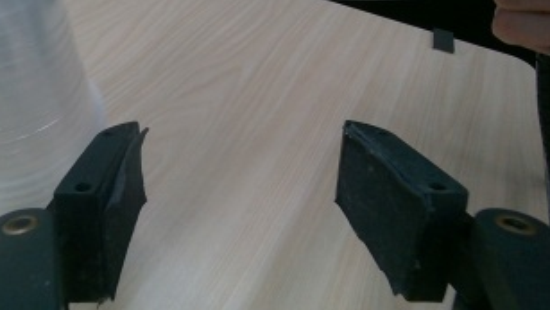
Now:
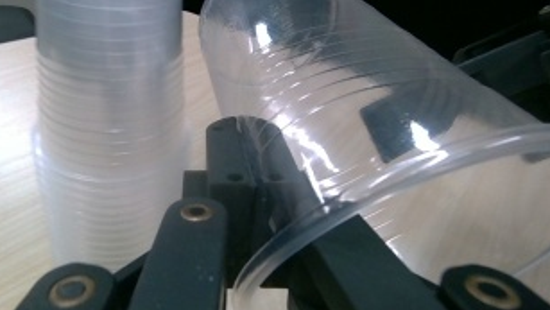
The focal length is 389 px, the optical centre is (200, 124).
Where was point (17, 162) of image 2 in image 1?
out of view
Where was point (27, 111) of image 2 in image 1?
out of view
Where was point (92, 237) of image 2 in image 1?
hidden
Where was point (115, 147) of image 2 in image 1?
[9, 146]
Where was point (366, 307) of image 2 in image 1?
on the gripper
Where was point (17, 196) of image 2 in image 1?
out of view
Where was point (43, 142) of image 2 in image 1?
out of view
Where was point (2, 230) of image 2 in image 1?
out of view
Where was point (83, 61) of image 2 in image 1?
out of view
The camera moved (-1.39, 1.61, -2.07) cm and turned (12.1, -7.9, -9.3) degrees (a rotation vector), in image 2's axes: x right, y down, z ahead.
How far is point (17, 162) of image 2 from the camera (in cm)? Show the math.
In image 1: out of view, so can't triangulate
Estimated depth: about 29.1 cm
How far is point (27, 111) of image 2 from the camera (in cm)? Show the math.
In image 1: out of view, so can't triangulate
Estimated depth: about 35.1 cm
